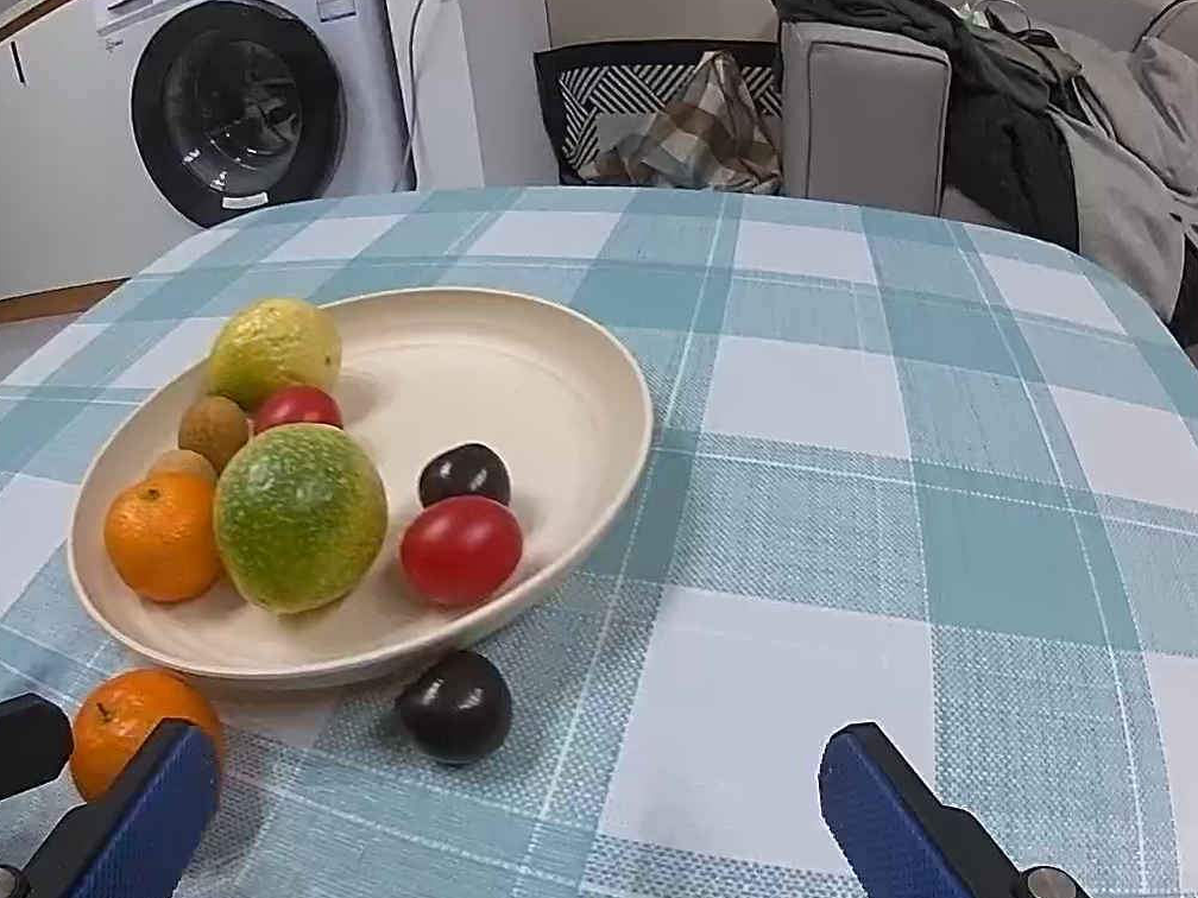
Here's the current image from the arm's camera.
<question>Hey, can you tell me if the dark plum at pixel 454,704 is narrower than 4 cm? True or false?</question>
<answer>True.</answer>
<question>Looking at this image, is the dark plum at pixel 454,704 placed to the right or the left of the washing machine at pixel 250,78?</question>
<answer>Right.</answer>
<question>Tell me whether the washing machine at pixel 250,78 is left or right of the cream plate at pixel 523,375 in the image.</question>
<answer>Left.</answer>
